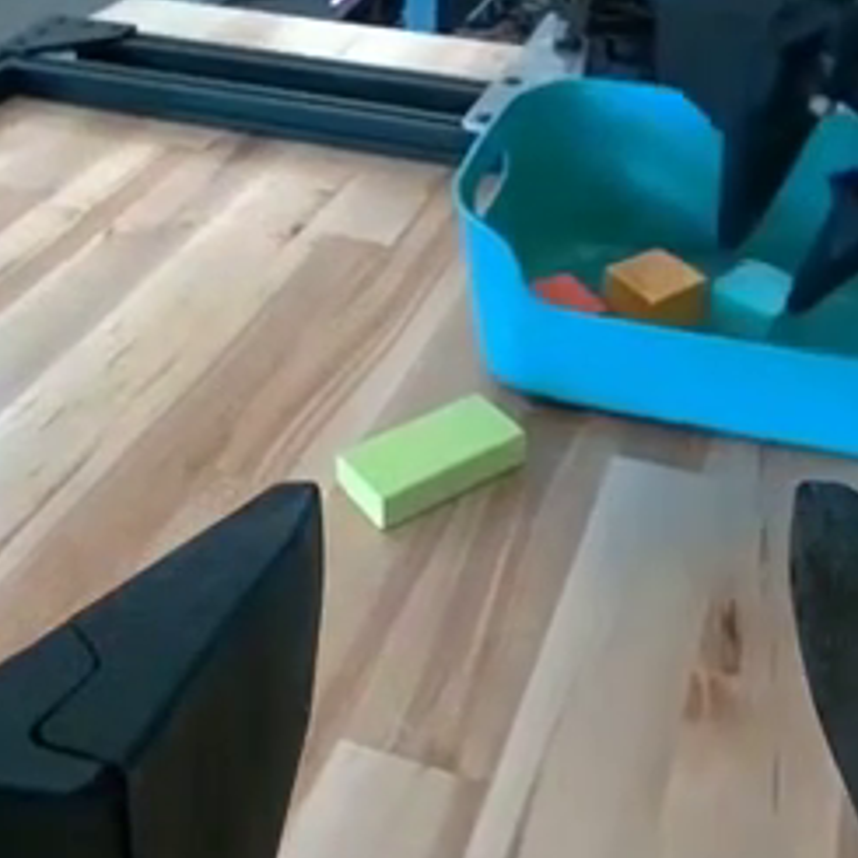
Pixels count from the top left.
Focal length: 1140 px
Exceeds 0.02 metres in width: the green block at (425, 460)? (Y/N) Y
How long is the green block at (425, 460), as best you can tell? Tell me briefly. 0.061 metres.
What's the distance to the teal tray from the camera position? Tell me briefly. 0.508 metres, roughly.
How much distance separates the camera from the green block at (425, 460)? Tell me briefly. 0.388 metres from the camera.
